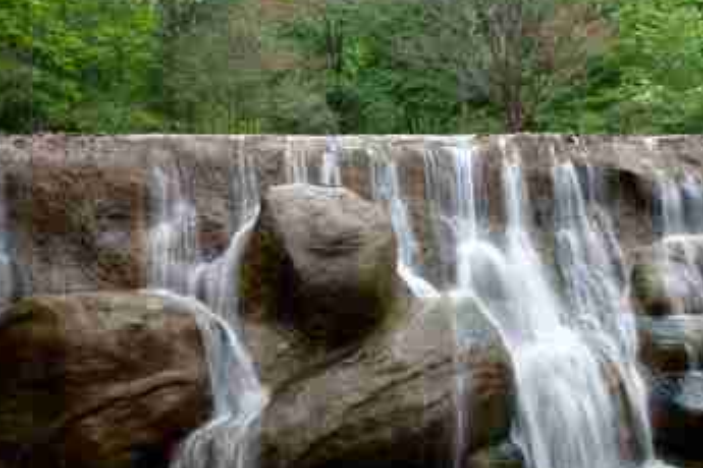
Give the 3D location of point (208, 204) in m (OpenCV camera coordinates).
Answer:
(-1.80, -0.35, 11.46)

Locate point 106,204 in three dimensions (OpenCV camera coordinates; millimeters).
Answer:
(-2958, -336, 11026)

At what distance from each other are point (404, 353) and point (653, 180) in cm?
605

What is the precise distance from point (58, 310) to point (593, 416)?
5869 mm

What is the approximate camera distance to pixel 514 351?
10834 mm

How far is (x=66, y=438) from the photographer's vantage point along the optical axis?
8526mm

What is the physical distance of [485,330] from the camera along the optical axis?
9.66 metres

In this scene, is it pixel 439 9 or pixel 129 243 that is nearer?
pixel 129 243

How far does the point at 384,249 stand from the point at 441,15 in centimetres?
1573

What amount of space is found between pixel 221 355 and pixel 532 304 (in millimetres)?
4347

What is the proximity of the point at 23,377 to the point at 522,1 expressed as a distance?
17.9 m

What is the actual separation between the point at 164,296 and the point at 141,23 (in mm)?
12720

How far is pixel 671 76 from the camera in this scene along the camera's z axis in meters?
22.4

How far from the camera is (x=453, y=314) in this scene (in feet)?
31.7

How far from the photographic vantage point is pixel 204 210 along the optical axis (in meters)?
11.4

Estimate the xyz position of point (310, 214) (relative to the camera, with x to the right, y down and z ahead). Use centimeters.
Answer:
(-45, -20, 1012)

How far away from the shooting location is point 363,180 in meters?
12.4

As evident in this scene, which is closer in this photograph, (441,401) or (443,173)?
(441,401)

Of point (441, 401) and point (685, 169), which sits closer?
point (441, 401)

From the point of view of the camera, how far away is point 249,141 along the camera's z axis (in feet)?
39.5

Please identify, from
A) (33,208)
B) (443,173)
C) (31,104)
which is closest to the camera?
(33,208)

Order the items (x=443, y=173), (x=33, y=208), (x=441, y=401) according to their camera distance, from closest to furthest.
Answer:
1. (x=441, y=401)
2. (x=33, y=208)
3. (x=443, y=173)

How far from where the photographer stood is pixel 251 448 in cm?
870
